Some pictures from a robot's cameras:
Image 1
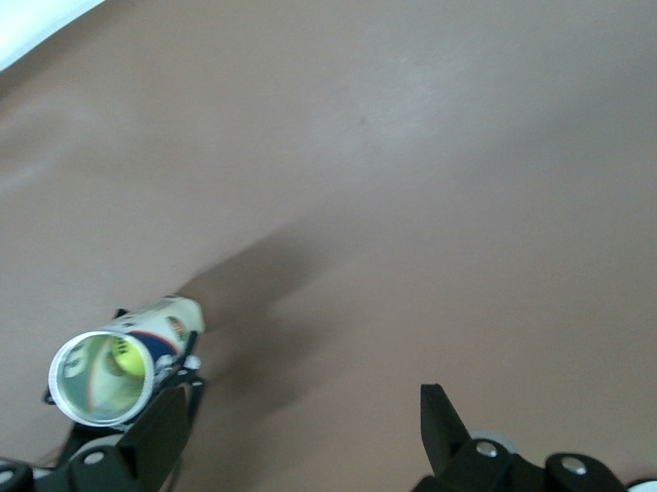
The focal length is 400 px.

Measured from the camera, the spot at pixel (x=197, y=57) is 48.5 cm away.
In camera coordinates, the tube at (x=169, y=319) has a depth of 39.8 cm.
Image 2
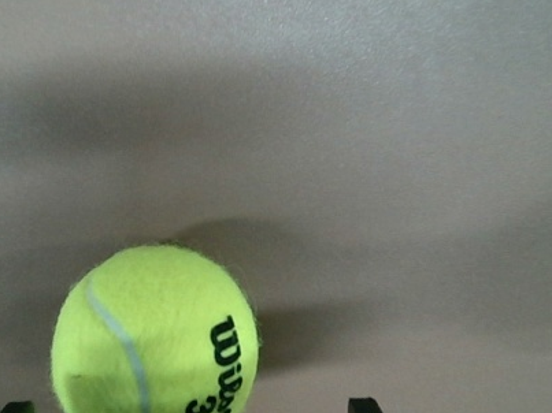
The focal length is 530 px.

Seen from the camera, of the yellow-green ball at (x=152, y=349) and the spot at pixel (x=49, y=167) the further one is the spot at pixel (x=49, y=167).
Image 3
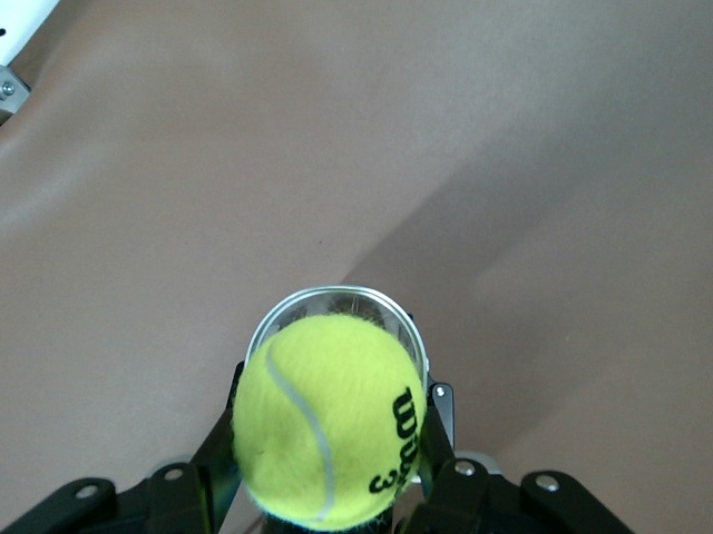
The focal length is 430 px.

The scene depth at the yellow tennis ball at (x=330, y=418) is 11.6 cm.
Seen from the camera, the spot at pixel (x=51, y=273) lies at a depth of 38.3 cm.
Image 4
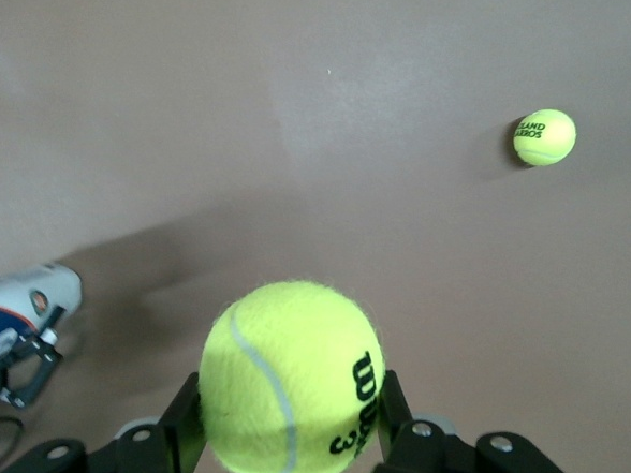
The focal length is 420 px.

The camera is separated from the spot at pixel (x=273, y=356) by 11.9 cm.
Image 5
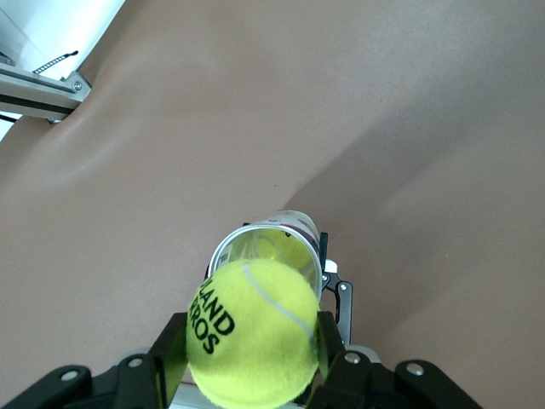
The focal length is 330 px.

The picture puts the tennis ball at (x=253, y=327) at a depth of 13.1 cm.
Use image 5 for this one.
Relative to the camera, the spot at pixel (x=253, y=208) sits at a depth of 43.5 cm.
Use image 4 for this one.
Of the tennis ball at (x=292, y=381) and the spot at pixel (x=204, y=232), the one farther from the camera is the spot at pixel (x=204, y=232).
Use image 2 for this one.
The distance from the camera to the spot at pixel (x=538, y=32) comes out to 18.9 cm.
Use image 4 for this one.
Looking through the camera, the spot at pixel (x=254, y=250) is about 54.6 cm away.
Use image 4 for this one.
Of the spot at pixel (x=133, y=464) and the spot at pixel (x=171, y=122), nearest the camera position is the spot at pixel (x=133, y=464).
